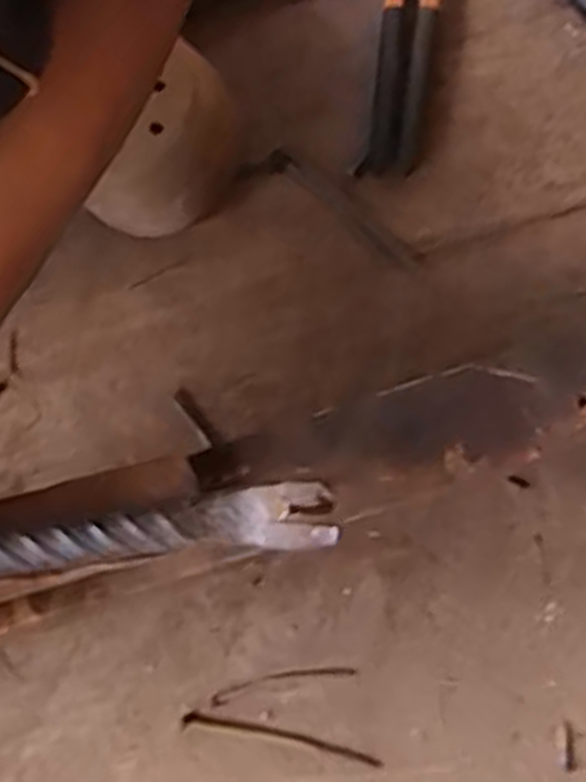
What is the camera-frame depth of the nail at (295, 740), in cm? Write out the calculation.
Edges: (181, 717), (377, 758)
Actual size across the line of sight ≈ 10.2 cm
Size in pixels = √((377 - 181)² + (758 - 717)²) = 200 px
Focal length ≈ 930 px
Distance = focal length × actual size / size in pixels = 930 × 10.2 / 200 = 47.4 cm
